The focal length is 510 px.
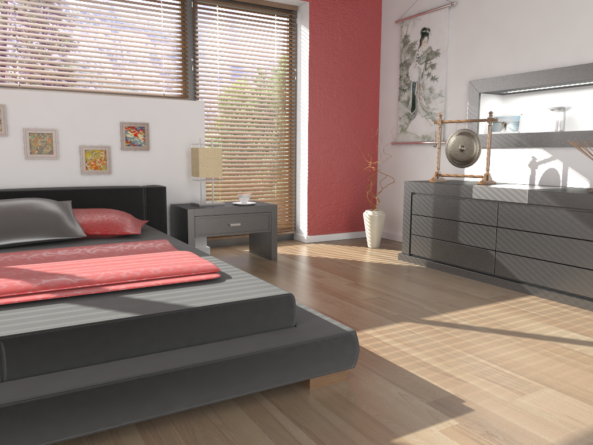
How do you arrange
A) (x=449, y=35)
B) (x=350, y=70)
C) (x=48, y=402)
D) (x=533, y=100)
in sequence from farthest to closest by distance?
1. (x=350, y=70)
2. (x=449, y=35)
3. (x=533, y=100)
4. (x=48, y=402)

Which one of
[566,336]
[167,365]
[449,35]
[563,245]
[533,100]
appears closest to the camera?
[167,365]

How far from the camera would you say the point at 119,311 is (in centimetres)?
162

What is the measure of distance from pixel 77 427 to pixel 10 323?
14.9 inches

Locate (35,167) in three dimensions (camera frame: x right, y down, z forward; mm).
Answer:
(-1741, -364, 3419)

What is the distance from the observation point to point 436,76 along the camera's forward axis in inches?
167

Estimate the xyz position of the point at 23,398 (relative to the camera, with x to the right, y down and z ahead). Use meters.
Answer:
(-0.69, 0.45, 1.30)

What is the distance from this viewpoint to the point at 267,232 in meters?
3.94

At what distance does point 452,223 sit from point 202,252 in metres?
1.79

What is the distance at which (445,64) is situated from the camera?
13.7ft

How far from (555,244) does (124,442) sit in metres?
2.44

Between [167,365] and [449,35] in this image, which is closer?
[167,365]

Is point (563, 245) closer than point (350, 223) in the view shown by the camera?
Yes

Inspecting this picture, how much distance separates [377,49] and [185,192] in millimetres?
2321

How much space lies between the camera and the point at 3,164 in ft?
10.9

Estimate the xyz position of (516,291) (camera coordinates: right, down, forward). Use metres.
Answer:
(1.31, 0.41, 3.07)

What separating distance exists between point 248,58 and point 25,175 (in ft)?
6.60

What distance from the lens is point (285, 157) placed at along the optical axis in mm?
4688

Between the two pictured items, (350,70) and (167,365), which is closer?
(167,365)

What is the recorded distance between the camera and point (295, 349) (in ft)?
5.54

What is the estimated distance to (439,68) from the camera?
4.22 meters

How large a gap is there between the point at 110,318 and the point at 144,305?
146 millimetres

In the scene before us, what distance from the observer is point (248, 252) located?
13.8 ft
